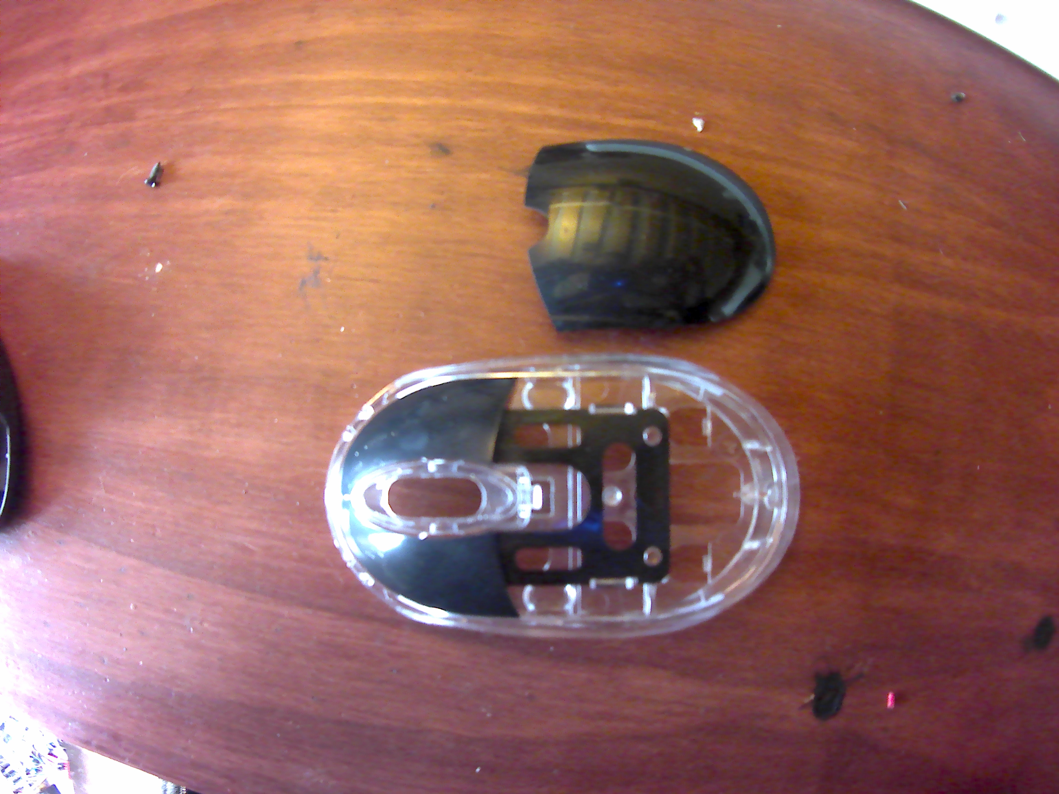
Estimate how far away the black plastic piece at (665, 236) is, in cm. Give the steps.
Edges: (528, 251), (774, 249)
True span ≈ 6.4 cm
Apparent span = sqrt((774 - 528)^2 + (251 - 249)^2) = 246 px
Focal length ≈ 550 px
Depth = focal length * true span / apparent span = 550 * 6.4 / 246 = 14.3 cm
